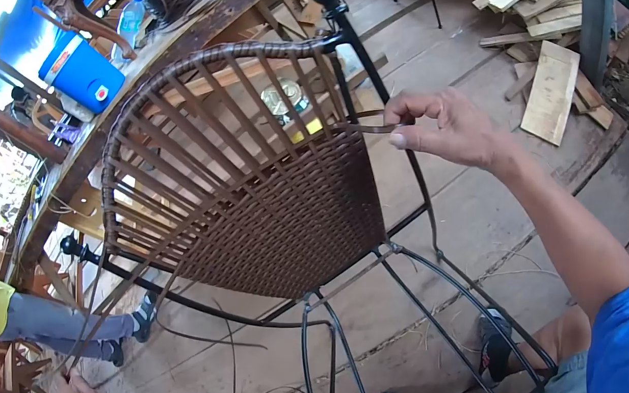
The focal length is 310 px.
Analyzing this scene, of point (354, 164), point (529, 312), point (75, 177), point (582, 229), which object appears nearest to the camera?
point (582, 229)

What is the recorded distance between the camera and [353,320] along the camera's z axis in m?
0.946

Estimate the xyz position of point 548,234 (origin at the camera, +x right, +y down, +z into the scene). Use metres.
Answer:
(0.237, 0.032, 0.249)

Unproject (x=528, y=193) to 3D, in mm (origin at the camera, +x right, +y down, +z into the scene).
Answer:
(200, -7, 243)

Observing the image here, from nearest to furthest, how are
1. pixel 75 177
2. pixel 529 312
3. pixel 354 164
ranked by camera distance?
pixel 354 164
pixel 529 312
pixel 75 177

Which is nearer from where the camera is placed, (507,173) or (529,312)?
(507,173)

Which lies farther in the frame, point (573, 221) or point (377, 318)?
point (377, 318)

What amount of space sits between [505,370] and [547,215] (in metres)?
0.587

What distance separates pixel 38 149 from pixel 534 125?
5.790 feet

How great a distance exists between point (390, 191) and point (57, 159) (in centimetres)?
120.4

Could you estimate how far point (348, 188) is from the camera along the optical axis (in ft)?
1.380

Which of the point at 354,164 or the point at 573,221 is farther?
the point at 354,164

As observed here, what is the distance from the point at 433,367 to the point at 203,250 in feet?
2.504

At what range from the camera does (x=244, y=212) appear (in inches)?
15.12

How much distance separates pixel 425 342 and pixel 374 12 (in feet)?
5.475

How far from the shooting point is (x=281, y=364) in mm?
962

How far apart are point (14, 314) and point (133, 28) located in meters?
1.215

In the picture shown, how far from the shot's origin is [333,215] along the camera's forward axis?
0.445 metres

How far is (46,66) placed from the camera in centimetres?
57.8

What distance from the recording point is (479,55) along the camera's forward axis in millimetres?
1155

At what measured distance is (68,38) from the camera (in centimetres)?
59.3

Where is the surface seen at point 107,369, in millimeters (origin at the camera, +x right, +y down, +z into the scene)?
(-1212, 999, 1335)

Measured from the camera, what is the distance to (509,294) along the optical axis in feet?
2.565
